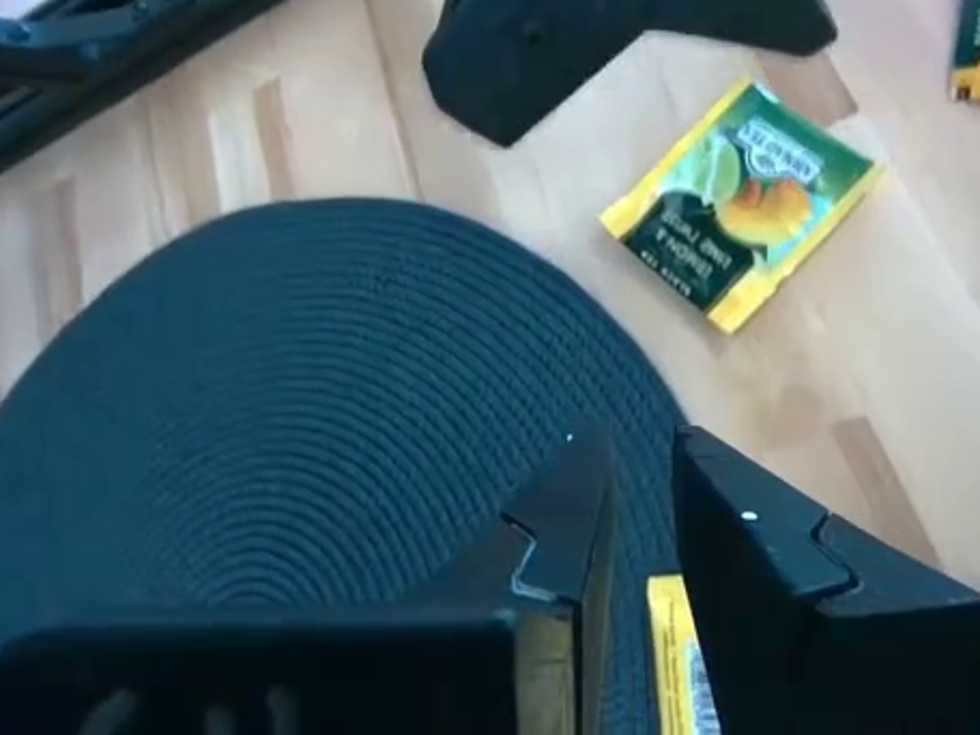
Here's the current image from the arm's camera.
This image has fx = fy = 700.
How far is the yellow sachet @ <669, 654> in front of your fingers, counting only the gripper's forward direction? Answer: 0.066 metres ahead.
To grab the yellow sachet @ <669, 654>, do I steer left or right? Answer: Right, no doubt.
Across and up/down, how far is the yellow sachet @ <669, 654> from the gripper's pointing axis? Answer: It's 0.014 metres to the right and 0.104 metres down.
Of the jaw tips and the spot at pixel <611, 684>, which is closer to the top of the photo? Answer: The jaw tips are nearer the top of the photo than the spot at pixel <611, 684>.
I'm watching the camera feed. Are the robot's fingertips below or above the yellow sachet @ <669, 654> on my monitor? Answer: The robot's fingertips appear above the yellow sachet @ <669, 654> in the shot.
